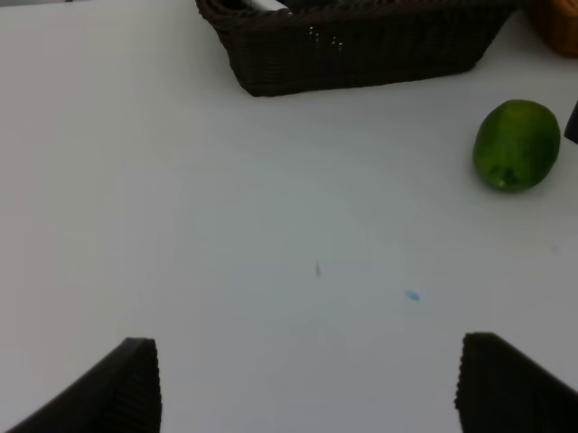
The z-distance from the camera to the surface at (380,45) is 428 millimeters.
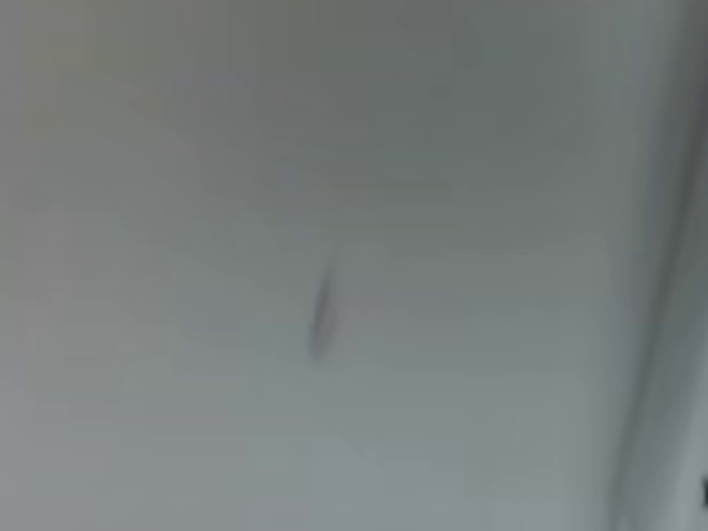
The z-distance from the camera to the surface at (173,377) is 164 millimeters.
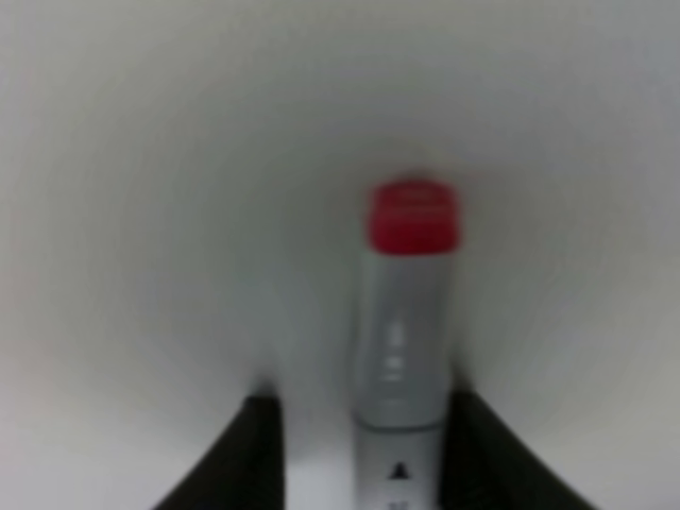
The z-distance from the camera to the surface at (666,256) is 99 millimeters.
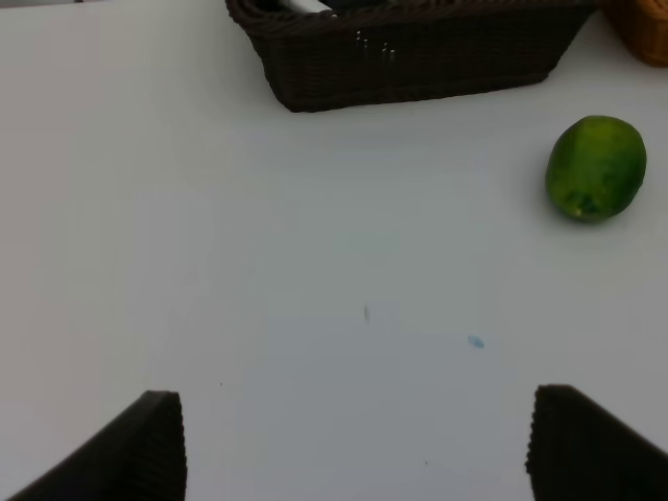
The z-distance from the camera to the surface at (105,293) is 444 millimeters.
